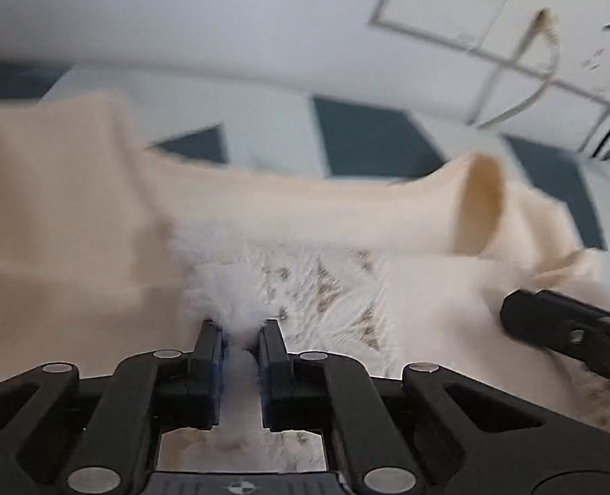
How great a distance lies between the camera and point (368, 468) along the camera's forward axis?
2.58 inches

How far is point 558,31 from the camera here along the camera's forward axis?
333mm

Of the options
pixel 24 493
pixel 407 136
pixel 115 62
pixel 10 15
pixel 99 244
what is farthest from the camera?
pixel 407 136

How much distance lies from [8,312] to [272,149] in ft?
0.57

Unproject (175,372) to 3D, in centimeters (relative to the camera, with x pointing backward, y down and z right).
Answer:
(-10.1, 2.6, -2.6)

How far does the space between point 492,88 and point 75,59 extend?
30.9 centimetres

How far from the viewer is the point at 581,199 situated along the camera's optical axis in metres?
0.40

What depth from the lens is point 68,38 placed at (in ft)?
0.85

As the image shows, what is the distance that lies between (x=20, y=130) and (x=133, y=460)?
18.9cm

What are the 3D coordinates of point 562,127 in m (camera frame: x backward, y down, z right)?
(-0.425, -0.107, 0.247)

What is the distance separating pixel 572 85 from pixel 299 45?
25.2cm

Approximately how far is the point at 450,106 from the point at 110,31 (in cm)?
25.7

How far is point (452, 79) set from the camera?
0.36 meters

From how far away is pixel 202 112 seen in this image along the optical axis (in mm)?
285

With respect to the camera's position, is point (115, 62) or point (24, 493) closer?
point (24, 493)

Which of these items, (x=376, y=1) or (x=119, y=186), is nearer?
(x=119, y=186)

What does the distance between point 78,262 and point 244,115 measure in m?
0.15

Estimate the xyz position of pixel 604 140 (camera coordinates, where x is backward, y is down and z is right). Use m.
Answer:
(-0.457, -0.104, 0.320)

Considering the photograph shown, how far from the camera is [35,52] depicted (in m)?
0.26

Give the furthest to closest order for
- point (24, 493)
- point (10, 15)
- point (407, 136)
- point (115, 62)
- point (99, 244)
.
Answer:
point (407, 136)
point (115, 62)
point (10, 15)
point (99, 244)
point (24, 493)

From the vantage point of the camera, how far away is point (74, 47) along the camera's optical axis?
0.870ft

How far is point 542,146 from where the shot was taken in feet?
1.41
